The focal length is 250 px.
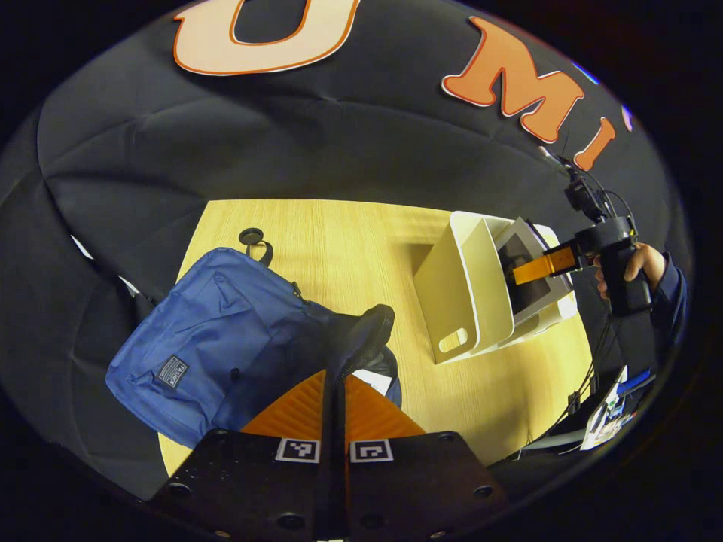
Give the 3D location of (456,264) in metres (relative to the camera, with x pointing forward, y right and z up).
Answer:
(0.373, 0.156, 0.013)

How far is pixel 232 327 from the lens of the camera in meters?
0.269

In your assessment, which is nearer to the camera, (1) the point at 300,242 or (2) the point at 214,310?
(2) the point at 214,310

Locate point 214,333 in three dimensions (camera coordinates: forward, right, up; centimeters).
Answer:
(25.6, -18.6, -9.1)

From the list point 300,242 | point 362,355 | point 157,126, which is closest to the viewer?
point 362,355

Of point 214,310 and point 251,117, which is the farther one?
point 251,117

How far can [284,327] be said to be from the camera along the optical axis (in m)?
0.301

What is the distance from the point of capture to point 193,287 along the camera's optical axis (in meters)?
0.276

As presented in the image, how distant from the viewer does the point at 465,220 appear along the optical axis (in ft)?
1.351

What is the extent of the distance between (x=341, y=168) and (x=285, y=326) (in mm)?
401

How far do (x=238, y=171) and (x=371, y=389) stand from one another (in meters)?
0.552

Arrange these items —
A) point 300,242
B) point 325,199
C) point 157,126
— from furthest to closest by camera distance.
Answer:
point 325,199 → point 300,242 → point 157,126

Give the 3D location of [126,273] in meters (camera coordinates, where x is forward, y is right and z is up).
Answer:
(0.499, -0.750, -0.001)

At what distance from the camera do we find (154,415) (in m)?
0.152

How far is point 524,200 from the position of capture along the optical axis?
58.6cm

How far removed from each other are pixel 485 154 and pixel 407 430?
23.72 inches

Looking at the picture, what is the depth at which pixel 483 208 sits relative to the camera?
0.643 m

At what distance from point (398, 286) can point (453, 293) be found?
0.147m

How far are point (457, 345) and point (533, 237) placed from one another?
24.7cm

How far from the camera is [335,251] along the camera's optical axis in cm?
52.7

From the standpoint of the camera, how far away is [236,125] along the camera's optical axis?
33.3 cm

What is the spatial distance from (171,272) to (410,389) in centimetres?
79.4

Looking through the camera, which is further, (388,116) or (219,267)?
(388,116)
